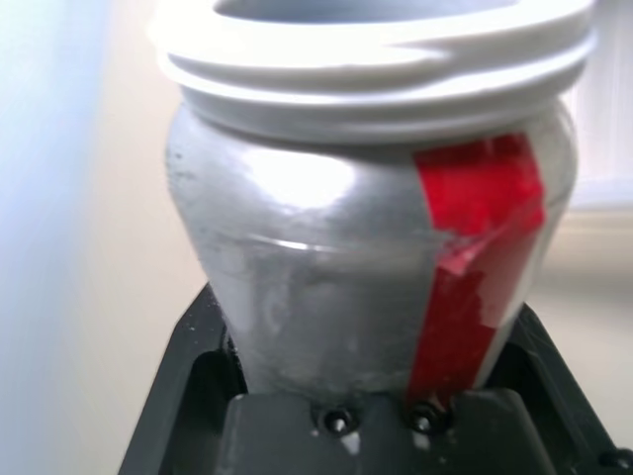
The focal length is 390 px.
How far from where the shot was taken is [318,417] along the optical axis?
0.062 metres

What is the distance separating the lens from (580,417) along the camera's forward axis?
2.55 inches

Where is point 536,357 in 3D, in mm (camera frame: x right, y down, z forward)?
(42, 23, 74)

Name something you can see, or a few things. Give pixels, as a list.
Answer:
- uncapped bottle (375, 228)

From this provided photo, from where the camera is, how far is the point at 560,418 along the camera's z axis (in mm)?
65

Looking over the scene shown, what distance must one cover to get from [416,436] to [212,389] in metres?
0.043

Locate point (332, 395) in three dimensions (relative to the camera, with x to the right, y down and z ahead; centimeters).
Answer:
(0.3, 2.7, 6.8)

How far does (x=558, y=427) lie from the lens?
6.5cm

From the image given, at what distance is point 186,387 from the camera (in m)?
0.072

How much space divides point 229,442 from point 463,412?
3.6cm

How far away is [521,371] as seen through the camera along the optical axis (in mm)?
76

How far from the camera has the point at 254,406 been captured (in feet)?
0.206

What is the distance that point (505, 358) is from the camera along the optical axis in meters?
0.079

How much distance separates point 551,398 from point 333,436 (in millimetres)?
40
